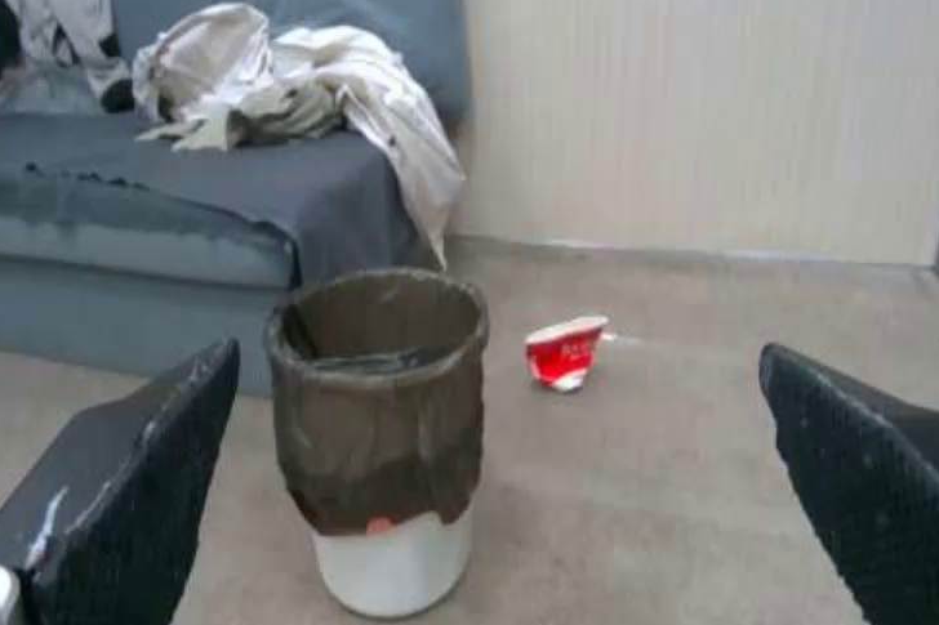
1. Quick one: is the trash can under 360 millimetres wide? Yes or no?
yes
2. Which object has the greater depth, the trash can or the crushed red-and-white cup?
That would be the crushed red-and-white cup.
